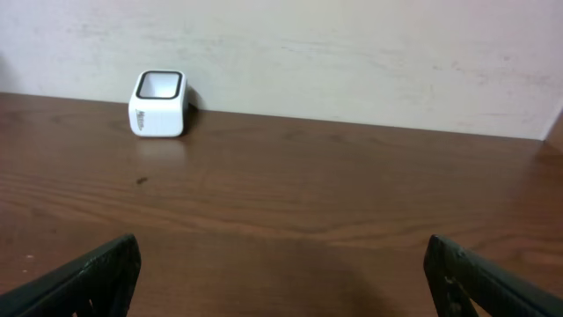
Judging by eye, the spot at (325, 232) is 33.3 cm from the camera.
The spot at (128, 136) has a depth from the camera of 49.5 cm.
The depth of the spot at (327, 171) is 44.7 cm.
The spot at (537, 134) sits 59.6 cm from the camera.
The distance between the camera and the spot at (235, 113) comes out to 61.9 cm.
The distance between the camera and the spot at (281, 171) comes out to 43.8 cm.
In camera coordinates, the spot at (346, 17) has a depth of 51.1 cm.
